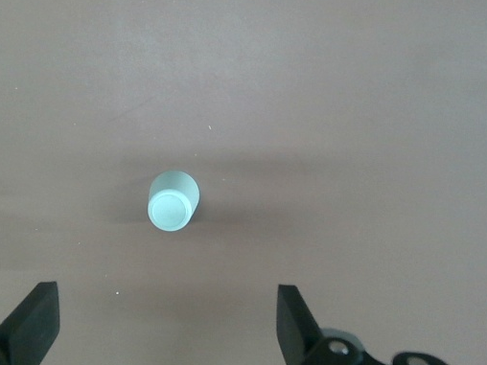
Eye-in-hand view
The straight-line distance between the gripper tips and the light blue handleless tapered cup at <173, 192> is 30.5 centimeters.
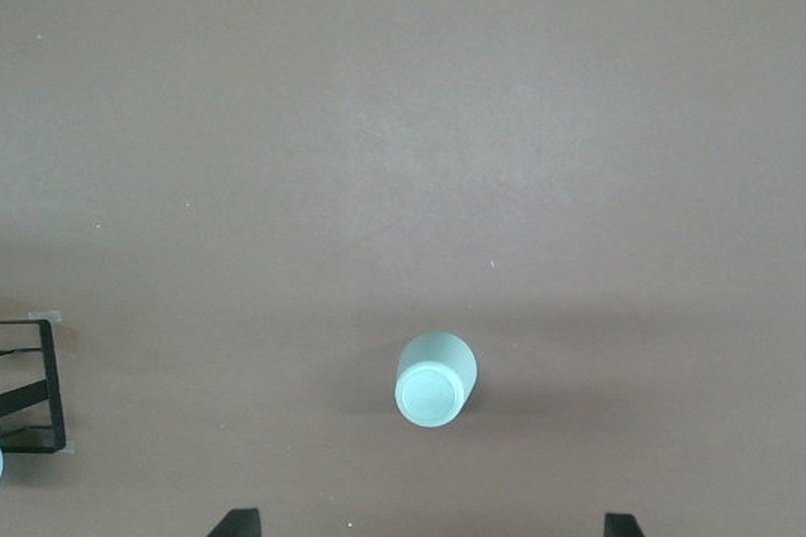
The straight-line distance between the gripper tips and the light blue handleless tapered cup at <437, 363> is 30.5 centimeters.
